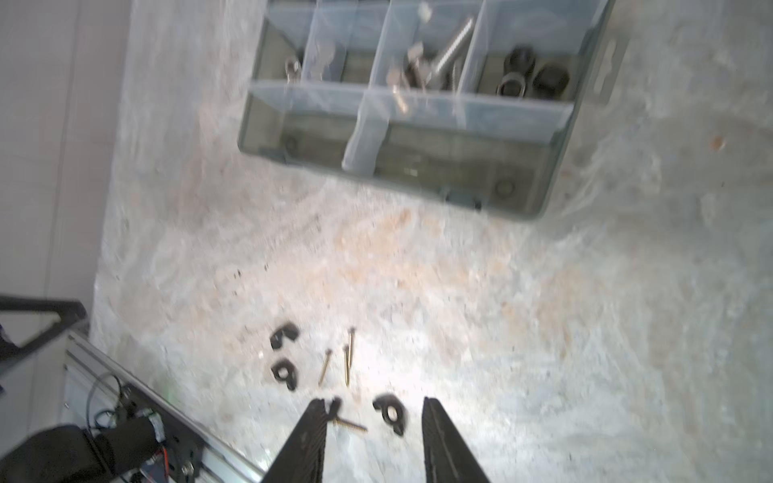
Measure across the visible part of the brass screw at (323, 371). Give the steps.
Actual size ≈ 4.2 cm
Endpoints: (320, 386), (329, 349)
Size in pixels = √((329 − 320)² + (386 − 349)²) = 38 px
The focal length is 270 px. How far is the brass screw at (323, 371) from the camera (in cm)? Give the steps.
Depth = focal length × actual size / size in pixels = 270 × 4.2 / 38 = 29.8 cm
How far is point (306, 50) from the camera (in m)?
0.249
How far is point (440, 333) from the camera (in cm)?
25.4
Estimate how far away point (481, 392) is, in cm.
23.9
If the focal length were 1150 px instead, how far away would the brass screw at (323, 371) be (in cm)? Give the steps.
Depth = focal length × actual size / size in pixels = 1150 × 4.2 / 38 = 127.1 cm
